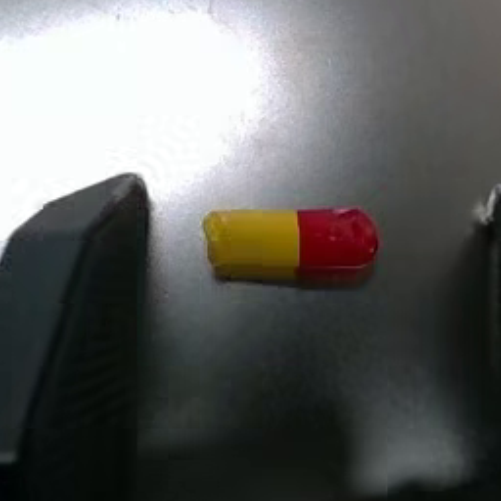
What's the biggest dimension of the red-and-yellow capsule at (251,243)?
close to 2.2 cm

